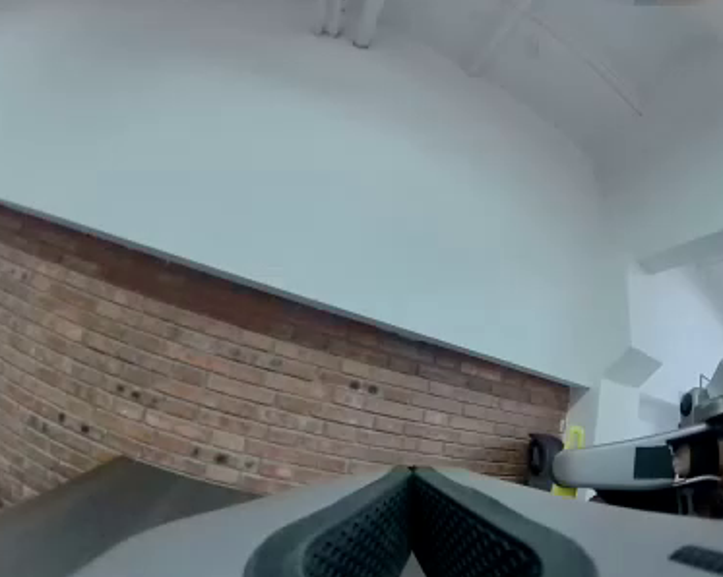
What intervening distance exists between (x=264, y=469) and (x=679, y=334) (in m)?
2.54

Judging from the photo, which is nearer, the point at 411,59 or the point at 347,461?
the point at 347,461

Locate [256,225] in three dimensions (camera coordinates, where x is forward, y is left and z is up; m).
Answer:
(0.973, 0.349, 0.212)

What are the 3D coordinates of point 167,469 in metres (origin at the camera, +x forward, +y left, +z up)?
(0.802, 0.673, -0.577)

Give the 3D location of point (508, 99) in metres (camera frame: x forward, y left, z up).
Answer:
(1.584, -0.889, 1.245)

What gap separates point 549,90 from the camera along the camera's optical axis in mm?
1486

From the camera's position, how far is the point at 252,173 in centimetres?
102.3

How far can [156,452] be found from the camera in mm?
810

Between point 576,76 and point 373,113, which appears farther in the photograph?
point 576,76

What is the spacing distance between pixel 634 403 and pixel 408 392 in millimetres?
1312

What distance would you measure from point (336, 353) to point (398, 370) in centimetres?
24.9

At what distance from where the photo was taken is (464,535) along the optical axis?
0.205ft

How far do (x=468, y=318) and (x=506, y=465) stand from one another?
0.73 m

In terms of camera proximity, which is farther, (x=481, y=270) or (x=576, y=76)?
(x=576, y=76)

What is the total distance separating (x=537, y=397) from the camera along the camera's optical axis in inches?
47.09

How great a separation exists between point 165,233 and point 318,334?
62.0cm

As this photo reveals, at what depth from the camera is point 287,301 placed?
3.499 ft

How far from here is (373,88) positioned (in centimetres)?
128.7

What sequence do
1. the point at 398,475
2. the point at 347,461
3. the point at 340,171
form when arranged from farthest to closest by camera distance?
the point at 340,171 → the point at 347,461 → the point at 398,475

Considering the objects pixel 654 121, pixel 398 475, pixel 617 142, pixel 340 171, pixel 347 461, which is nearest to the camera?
pixel 398 475

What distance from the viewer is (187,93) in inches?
41.64

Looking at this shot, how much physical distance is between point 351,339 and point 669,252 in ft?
5.52

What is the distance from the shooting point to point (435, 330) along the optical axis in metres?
1.02
